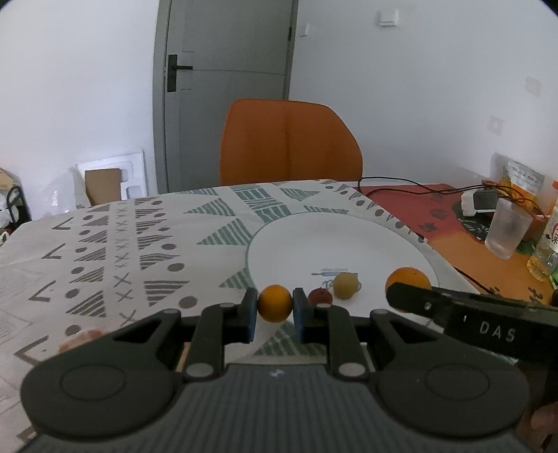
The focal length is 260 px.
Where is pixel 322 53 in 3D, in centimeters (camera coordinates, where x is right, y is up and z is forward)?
(25.6, 101.9, 119.9)

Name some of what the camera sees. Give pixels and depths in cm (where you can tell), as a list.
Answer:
- white plate (342,240): 32.5 cm
- ribbed glass (507,230)
- patterned tablecloth (140,251): 28.8 cm
- small orange fruit (274,302): 13.4 cm
- bottle (548,251)
- tan round fruit (345,286): 24.9 cm

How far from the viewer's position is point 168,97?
1.291 meters

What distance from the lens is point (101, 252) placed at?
0.921 ft

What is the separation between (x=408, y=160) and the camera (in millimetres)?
911

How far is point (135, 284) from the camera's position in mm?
240

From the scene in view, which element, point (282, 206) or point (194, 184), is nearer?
point (282, 206)

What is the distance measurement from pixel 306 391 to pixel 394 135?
1.104 m

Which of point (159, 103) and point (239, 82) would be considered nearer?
point (159, 103)

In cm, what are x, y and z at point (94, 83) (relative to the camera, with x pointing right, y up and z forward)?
(-105.9, 86.8, 103.3)

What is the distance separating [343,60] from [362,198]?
40.62 inches

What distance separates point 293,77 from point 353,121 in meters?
0.661

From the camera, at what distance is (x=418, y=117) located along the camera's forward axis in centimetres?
81.0

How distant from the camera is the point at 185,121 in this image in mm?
1416

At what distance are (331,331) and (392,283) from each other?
0.381ft

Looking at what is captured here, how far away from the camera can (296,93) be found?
4.987ft

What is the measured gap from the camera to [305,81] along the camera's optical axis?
1.406 m

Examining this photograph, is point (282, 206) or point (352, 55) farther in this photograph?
point (352, 55)
